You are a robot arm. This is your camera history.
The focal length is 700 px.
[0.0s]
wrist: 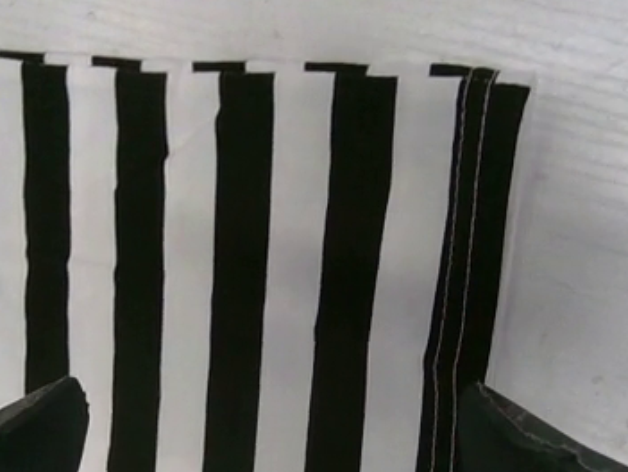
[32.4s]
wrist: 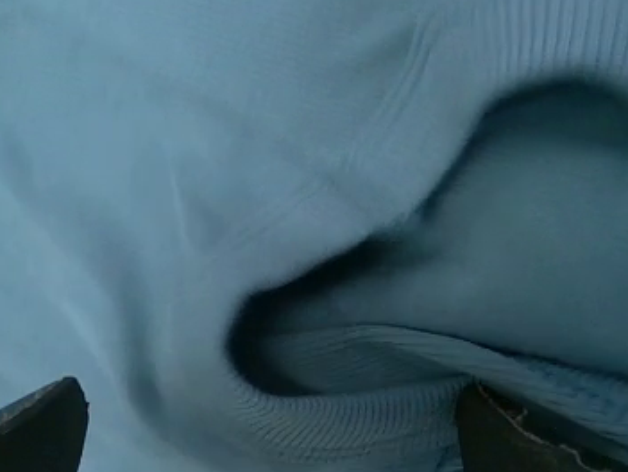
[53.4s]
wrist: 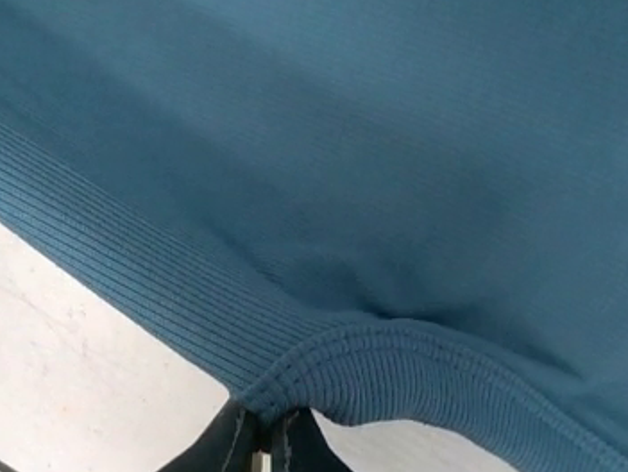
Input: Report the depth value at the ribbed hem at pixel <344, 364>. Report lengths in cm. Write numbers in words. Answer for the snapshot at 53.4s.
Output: Sixteen centimetres
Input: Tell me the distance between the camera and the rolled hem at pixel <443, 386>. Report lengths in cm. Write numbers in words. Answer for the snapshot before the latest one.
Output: Fifteen centimetres
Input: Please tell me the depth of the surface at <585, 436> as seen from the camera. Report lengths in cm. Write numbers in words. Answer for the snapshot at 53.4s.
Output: Seventeen centimetres
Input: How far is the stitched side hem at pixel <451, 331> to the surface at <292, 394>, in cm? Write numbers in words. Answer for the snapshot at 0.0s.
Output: Six centimetres
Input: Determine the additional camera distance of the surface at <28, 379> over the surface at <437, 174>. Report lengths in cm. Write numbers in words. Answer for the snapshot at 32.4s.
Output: Seven centimetres
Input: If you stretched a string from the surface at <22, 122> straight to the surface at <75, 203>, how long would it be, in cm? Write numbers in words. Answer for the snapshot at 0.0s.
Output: Three centimetres
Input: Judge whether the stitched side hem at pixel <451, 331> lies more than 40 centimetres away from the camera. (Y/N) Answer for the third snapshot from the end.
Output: N
